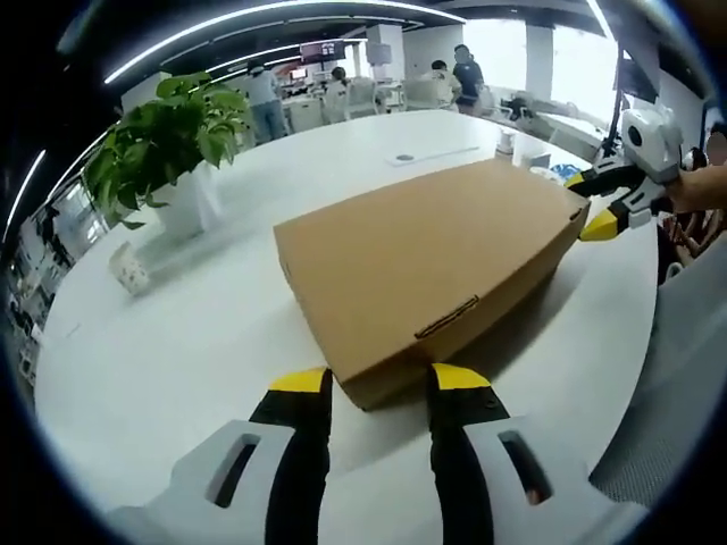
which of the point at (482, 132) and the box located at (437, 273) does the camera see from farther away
The point at (482, 132).
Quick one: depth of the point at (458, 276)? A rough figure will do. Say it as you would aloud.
Thirteen centimetres.
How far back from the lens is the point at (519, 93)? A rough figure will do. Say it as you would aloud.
Three hundred ten centimetres.
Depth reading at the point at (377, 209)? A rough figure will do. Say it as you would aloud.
Eighteen centimetres.
